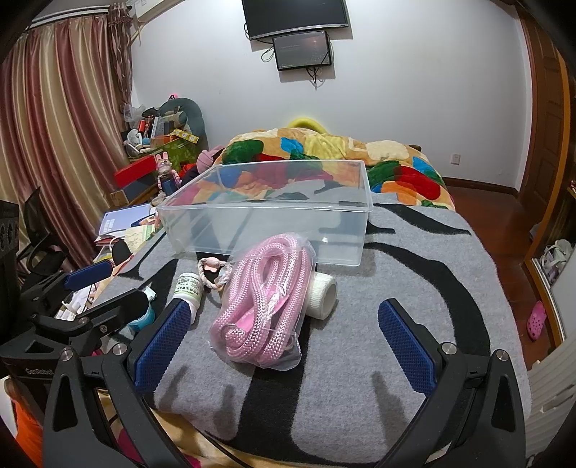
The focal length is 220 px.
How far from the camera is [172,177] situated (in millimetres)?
1103

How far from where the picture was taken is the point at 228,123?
1.684m

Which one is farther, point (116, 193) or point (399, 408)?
point (116, 193)

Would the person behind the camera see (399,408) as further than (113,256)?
No

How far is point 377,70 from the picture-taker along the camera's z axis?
1159 millimetres

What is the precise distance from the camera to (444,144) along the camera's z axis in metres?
1.351

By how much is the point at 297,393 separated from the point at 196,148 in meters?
2.005

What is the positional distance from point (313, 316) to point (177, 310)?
0.117 meters

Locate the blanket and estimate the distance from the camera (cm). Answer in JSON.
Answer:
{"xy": [360, 360], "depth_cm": 14.5}

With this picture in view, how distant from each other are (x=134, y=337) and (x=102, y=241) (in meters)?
0.825

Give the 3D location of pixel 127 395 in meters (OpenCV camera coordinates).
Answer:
(-0.046, 0.046, 0.040)

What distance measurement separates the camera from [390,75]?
3.787 ft

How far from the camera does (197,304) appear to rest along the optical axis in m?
0.201

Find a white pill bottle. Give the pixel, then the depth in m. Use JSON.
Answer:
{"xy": [188, 286], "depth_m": 0.201}

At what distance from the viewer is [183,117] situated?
155.2 centimetres

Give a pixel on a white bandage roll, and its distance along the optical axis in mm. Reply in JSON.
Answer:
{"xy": [322, 293], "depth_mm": 169}

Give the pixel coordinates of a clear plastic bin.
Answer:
[266, 216]

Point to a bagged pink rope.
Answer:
(266, 310)

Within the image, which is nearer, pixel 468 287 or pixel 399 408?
pixel 399 408

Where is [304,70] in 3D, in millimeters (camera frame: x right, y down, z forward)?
(156, -1252, 1297)

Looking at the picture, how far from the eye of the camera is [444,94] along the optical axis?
108.9 cm

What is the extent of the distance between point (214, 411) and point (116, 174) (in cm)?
136.0
